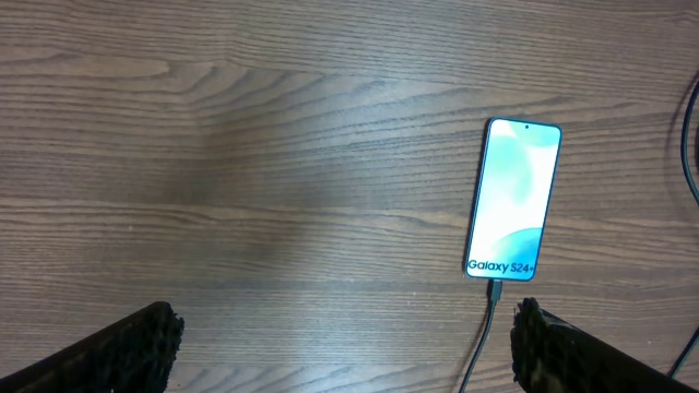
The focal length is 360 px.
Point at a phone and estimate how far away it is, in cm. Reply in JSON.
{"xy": [522, 142], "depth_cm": 33.7}
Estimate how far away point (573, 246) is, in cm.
37.1
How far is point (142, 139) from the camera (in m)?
0.31
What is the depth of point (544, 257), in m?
0.37
